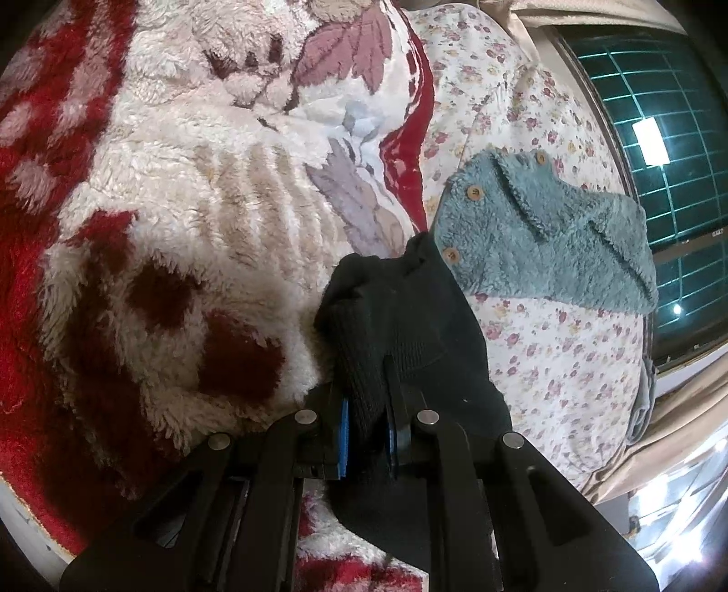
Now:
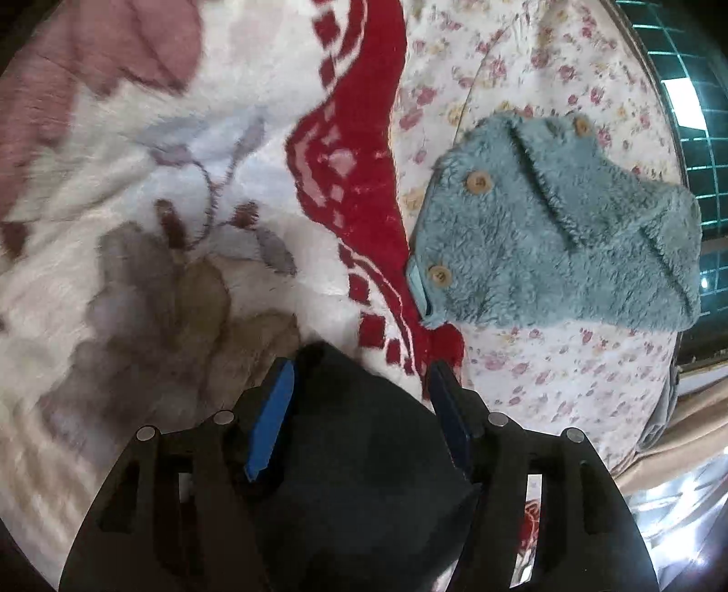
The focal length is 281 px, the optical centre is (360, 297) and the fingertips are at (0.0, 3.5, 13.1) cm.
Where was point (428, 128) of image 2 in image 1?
[442, 158]
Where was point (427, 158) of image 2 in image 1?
[441, 177]
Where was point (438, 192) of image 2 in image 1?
[449, 198]
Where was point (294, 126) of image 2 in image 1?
[385, 136]
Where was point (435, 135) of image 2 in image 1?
[446, 163]
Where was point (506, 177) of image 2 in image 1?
[491, 191]
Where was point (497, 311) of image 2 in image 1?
[493, 278]
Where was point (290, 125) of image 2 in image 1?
[385, 135]
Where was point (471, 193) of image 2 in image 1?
[469, 200]
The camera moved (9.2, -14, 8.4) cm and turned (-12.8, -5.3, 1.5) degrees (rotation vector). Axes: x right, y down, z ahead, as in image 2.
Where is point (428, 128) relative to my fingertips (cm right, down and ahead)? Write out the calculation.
In image 1: (442, 158)
Lens distortion: too large to triangulate
Estimated depth ≈ 25.1 cm
Right of the camera ≈ 7.2 cm
Down from the camera ≈ -17.8 cm
Offset = (right, down, depth) − fingertips = (7.2, -17.8, 25.1) − (0.0, 3.5, 13.1) = (7.2, -21.3, 12.0) cm
Between the fingers? no
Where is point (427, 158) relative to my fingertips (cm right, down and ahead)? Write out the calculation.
In image 1: (441, 177)
Lens distortion: too large to triangulate
Estimated depth ≈ 26.5 cm
Right of the camera ≈ 7.1 cm
Down from the camera ≈ -14.7 cm
Offset = (right, down, depth) − fingertips = (7.1, -14.7, 26.5) − (0.0, 3.5, 13.1) = (7.1, -18.2, 13.4) cm
Between the fingers? no
